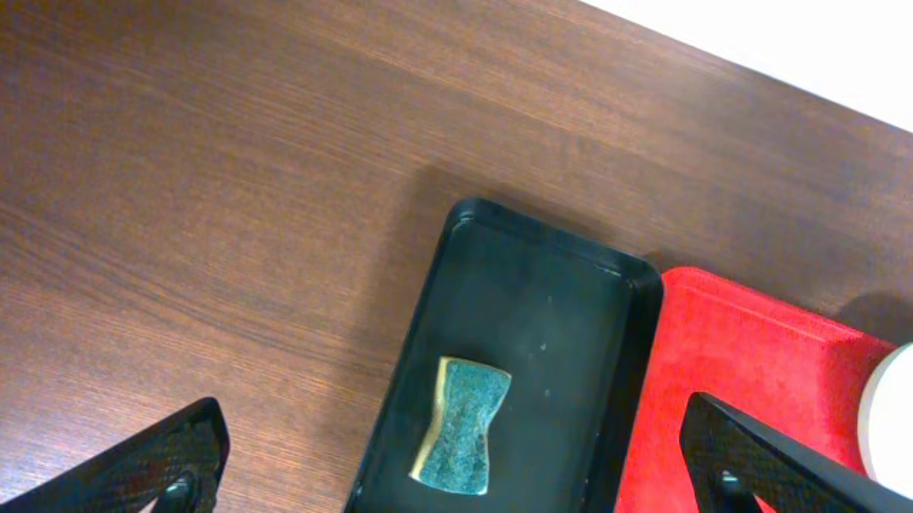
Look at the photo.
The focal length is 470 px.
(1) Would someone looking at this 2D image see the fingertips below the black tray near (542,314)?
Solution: Yes
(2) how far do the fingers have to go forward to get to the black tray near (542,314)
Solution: 10.4 inches
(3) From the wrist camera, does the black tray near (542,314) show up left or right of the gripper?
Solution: Right
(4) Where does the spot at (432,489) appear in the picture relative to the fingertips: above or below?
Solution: Below
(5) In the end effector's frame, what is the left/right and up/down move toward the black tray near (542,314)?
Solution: 2.9 inches right and 5.8 inches down
